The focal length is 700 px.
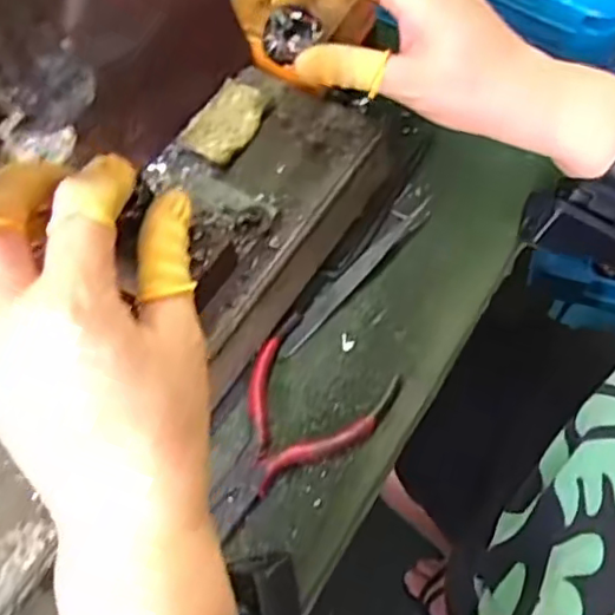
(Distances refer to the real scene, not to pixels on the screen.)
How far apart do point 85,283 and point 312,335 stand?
0.168 m

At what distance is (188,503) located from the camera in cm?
23.9

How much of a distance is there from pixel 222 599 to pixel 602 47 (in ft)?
1.159

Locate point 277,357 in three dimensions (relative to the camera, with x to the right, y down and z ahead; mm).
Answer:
(-15, 26, 370)

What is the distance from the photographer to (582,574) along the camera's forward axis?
0.241 metres

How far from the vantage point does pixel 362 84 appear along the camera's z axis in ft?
1.114

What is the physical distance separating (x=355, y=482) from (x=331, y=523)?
2.3 centimetres

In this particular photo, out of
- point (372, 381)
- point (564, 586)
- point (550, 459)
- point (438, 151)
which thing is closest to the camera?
point (564, 586)

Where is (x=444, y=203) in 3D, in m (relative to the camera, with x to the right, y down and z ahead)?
(0.080, -0.061, 0.403)

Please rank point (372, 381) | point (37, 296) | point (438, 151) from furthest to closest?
point (438, 151) → point (372, 381) → point (37, 296)

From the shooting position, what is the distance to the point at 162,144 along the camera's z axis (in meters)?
0.379

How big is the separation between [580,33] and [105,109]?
262mm

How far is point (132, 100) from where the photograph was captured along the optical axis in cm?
35.9

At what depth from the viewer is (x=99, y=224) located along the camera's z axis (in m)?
0.229

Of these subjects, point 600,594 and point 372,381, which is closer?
point 600,594

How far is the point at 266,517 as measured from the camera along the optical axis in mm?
338

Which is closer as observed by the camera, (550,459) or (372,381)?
(550,459)

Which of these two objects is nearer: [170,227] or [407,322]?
[170,227]

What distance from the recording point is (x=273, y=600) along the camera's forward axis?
0.285 meters

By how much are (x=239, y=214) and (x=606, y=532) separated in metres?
0.213

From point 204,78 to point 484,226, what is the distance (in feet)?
0.578

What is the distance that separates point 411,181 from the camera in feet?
1.366

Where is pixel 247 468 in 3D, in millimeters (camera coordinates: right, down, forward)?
(-28, 77, 338)
